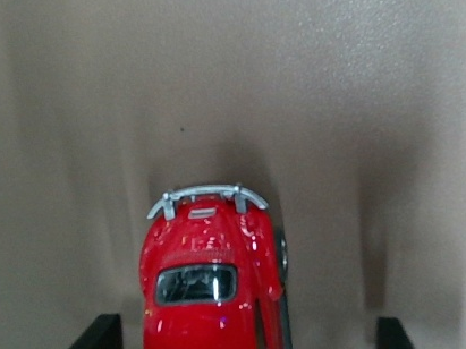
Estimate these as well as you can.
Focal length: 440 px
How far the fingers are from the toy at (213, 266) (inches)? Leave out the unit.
2.0

